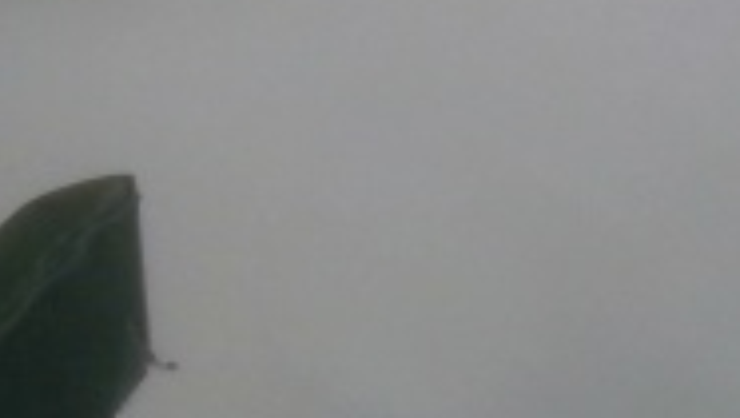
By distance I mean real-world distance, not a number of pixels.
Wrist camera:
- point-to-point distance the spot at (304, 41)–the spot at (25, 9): 10.3 cm.
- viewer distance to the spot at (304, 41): 30.6 cm.
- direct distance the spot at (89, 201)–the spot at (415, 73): 21.4 cm.
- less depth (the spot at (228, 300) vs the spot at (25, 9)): The spot at (228, 300).
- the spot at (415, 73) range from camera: 29.3 cm.
